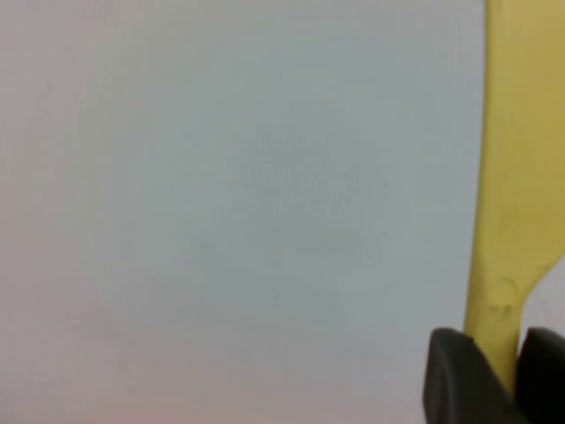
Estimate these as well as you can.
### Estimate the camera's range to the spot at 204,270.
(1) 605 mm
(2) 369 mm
(2) 369 mm

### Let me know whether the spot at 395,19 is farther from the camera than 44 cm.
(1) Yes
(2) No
(2) No

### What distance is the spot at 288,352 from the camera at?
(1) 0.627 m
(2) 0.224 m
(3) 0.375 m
(3) 0.375 m

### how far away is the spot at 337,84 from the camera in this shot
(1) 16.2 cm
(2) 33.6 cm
(2) 33.6 cm

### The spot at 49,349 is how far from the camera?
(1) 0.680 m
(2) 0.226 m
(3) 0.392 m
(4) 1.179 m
(3) 0.392 m

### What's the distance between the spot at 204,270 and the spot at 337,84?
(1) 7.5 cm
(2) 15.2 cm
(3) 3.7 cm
(2) 15.2 cm

